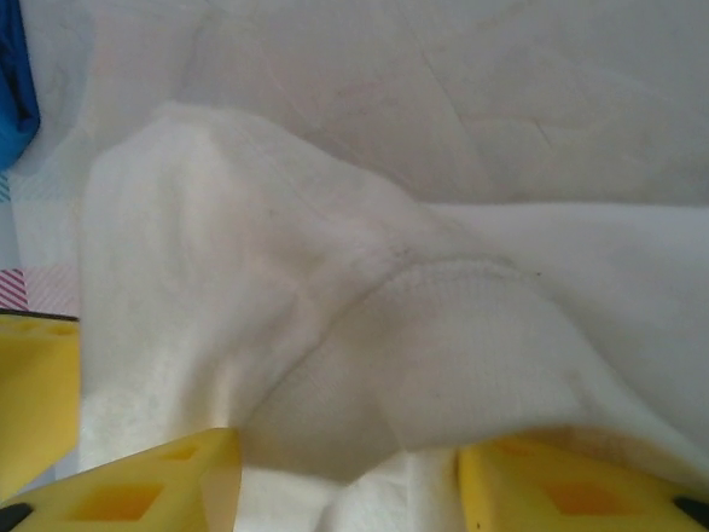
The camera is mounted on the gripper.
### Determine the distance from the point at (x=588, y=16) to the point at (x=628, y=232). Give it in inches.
1.5 in.

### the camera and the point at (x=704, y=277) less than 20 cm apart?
Yes.

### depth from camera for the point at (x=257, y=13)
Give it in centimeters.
14.9 cm.

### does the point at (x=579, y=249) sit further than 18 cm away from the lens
No.

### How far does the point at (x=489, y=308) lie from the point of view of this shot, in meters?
0.097 m.

